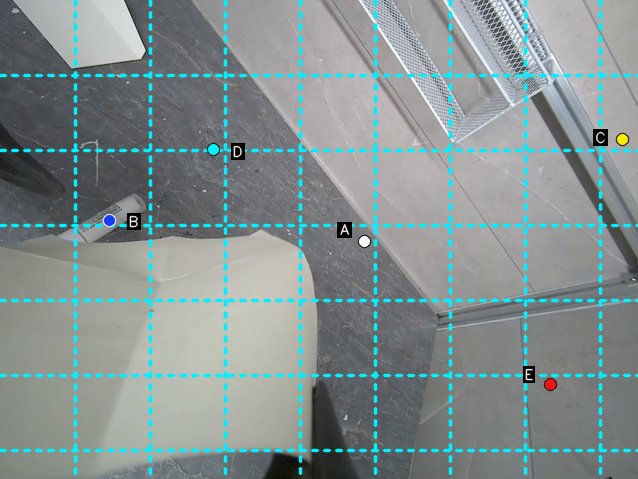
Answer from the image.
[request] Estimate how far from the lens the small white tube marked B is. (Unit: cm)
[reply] 33.2 cm.
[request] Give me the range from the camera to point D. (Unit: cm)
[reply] 49.5 cm.
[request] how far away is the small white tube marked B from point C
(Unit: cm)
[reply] 75.9 cm.
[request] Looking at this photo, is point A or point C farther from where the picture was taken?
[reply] Point A.
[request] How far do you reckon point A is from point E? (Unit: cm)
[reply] 44.4 cm.
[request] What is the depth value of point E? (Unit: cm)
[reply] 52.4 cm.
